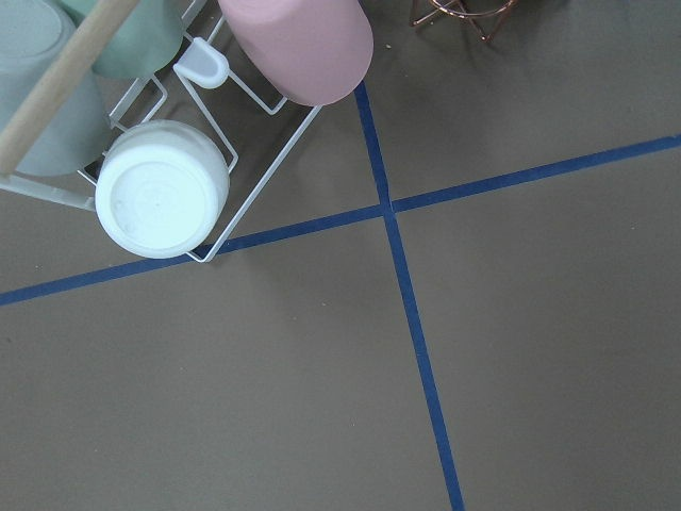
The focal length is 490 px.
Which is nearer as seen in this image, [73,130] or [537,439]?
[73,130]

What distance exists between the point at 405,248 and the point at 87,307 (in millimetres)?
265

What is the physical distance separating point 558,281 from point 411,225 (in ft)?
0.411

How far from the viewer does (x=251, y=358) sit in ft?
1.323

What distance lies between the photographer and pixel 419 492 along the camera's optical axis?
15.71 inches

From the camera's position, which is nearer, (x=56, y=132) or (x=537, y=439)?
(x=56, y=132)

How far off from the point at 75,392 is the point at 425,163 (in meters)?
0.343

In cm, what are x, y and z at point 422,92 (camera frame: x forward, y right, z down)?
(39.8, 6.6, -13.4)

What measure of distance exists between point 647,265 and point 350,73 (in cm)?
27.9

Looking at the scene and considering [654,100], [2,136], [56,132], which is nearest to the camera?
[2,136]

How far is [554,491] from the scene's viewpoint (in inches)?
15.58

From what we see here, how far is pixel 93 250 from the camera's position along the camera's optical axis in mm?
408

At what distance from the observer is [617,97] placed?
393 millimetres

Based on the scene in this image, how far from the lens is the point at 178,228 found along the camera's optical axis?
0.249 m

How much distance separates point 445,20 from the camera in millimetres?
397

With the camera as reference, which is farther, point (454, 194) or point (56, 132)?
point (454, 194)

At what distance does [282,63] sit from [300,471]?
308 mm

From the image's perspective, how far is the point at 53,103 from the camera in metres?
0.234

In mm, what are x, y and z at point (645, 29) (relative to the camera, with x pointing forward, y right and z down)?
(392, 243, -183)

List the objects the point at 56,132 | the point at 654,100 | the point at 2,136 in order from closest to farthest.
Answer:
the point at 2,136
the point at 56,132
the point at 654,100

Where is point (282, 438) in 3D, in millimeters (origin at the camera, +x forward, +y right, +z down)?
(403, -48, 146)

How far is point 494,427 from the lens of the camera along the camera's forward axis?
0.397 meters

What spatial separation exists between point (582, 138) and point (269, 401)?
1.077 ft
